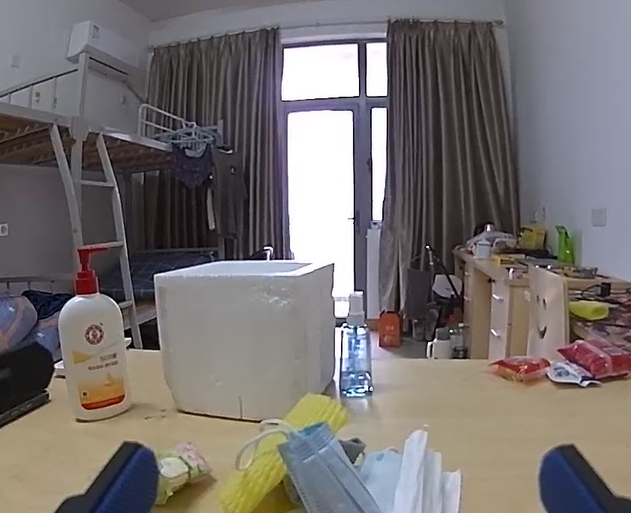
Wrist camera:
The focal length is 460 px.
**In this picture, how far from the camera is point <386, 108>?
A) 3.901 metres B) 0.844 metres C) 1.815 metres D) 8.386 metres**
A

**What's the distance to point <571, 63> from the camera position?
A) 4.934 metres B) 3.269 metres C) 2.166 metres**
C

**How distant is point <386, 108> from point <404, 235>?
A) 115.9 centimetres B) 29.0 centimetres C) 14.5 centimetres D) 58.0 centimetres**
A

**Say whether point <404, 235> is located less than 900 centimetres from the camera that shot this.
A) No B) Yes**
B

